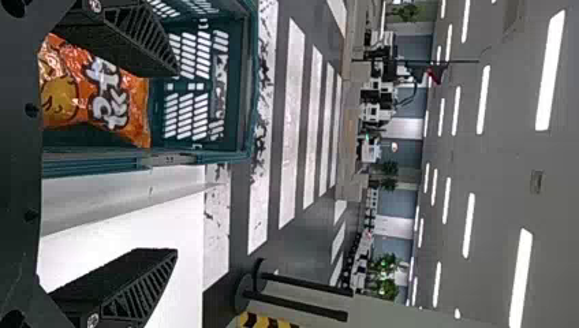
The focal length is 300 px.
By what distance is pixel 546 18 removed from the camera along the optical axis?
3479mm

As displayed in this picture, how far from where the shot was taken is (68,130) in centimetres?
31.5

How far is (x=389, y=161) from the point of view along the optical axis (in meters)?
14.328

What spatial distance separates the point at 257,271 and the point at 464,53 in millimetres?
7387

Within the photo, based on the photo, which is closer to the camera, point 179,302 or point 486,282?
point 179,302

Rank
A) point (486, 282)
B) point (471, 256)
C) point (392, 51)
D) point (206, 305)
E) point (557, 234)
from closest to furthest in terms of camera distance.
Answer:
1. point (206, 305)
2. point (557, 234)
3. point (486, 282)
4. point (471, 256)
5. point (392, 51)

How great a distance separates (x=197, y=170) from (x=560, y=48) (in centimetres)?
413.4

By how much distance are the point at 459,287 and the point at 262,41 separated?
6.134 meters

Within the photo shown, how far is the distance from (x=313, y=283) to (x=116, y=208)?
2.596 m

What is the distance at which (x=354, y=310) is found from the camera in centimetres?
264.4

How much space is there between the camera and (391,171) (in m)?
14.319

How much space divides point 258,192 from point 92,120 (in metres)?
2.409

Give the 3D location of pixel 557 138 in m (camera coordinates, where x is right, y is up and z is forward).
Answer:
(2.737, 0.244, 2.994)

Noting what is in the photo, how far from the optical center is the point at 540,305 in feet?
9.901

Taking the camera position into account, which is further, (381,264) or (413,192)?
(413,192)

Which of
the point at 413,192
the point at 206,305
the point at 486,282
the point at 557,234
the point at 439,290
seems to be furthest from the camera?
the point at 413,192

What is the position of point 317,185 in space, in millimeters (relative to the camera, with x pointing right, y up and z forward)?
(454, -368, 4843)

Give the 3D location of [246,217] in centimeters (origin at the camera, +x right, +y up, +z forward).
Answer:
(-36.2, -46.5, 248.7)

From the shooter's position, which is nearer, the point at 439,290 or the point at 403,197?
the point at 439,290

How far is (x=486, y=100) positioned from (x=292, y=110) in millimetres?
4124

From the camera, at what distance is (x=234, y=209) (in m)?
2.271

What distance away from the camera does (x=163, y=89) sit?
44.2 centimetres

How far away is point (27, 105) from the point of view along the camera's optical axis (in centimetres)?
12.5
